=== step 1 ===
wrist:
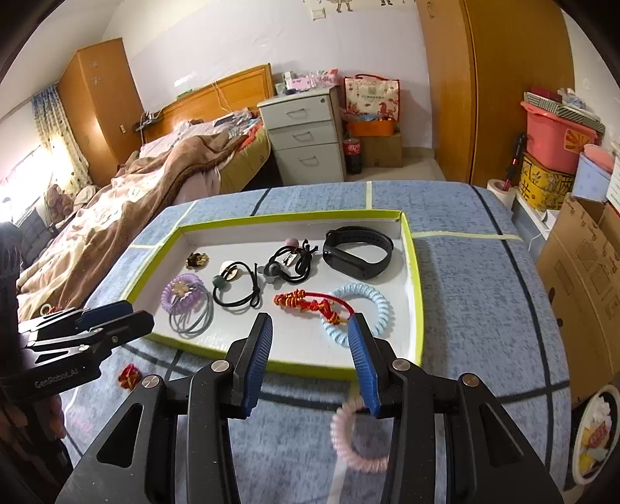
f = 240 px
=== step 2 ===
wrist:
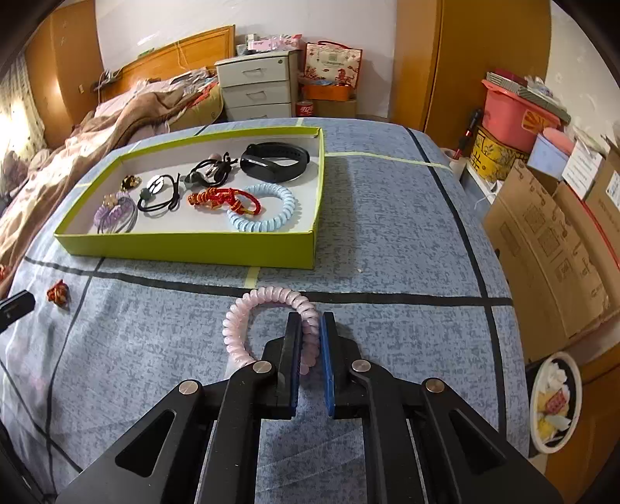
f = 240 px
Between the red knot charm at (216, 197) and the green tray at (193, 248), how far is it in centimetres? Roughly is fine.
The distance is about 5 cm.
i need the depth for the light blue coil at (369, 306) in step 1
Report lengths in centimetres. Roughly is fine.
Approximately 18 cm.
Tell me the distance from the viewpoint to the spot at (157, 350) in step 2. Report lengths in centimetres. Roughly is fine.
11 cm or so.
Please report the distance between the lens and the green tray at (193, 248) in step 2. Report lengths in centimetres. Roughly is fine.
Close to 14 cm.
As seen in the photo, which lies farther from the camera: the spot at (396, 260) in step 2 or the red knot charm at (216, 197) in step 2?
The red knot charm at (216, 197) in step 2, by depth.
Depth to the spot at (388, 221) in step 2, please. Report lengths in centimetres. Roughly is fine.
It's 17 cm away.
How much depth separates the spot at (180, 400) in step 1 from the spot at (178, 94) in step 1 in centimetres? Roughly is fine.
Approximately 143 cm.
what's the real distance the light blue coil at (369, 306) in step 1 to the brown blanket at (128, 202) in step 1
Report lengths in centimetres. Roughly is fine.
93 cm
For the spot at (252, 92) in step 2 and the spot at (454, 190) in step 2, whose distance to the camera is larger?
My answer is the spot at (252, 92) in step 2.
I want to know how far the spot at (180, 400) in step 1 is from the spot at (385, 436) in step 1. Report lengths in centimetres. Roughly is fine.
About 12 cm apart.
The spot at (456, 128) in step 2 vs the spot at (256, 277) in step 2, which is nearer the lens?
The closer one is the spot at (256, 277) in step 2.
